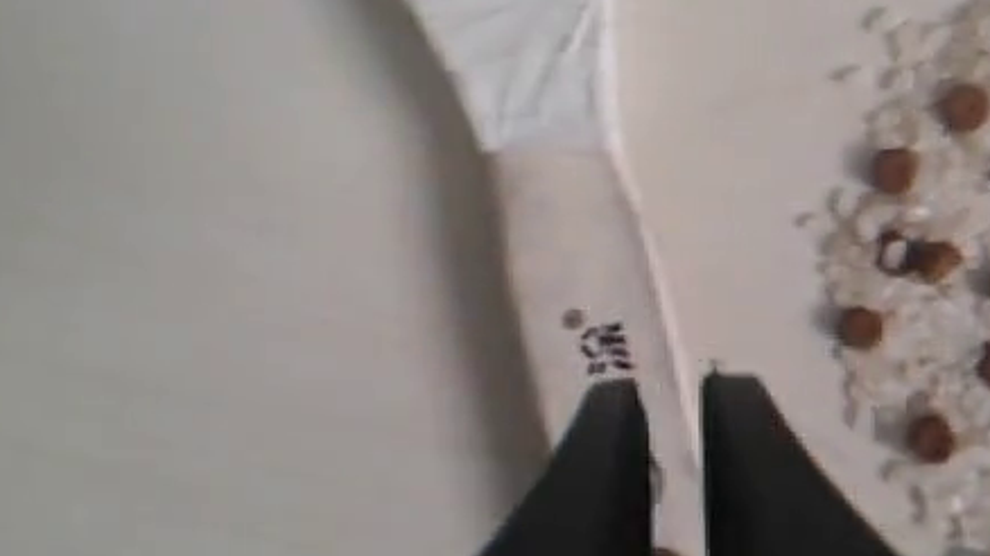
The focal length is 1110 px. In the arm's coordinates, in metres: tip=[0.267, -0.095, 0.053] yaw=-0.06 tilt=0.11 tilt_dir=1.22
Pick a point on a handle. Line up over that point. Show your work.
Handle: pixel (595, 322)
Spot straight below the gripper: (655, 251)
Error right in the image ≈ -0.010 m
Error up in the image ≈ -0.013 m
Image right, in the arm's axes = (cos(yaw), sin(yaw)) = (cos(-0.06), sin(-0.06)) = (0.998, -0.060)
Image up, in the arm's axes = (-sin(yaw), cos(yaw)) = (0.060, 0.998)
Move = error right × image right + error up × image up = -0.010 × (0.998, -0.060) + (-0.013) × (0.060, 0.998) = (-0.011, -0.012) m
Target = tip + move = (0.267, -0.095) + (-0.011, -0.012) = (0.256, -0.107) m
Length of the move = √((-0.011)² + (-0.012)²) = 0.016 m
Already lined up (within 0.02 m)? 0.016 < 0.02, so yes
